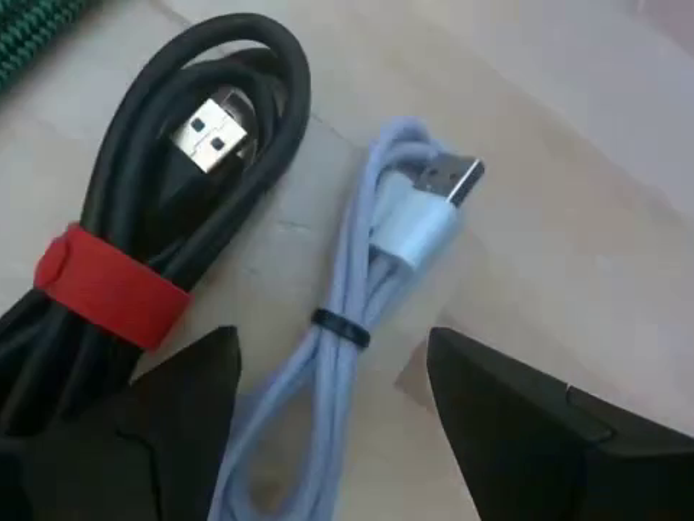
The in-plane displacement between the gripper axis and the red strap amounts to 4.3 centimetres to the left and 2.2 centimetres up.
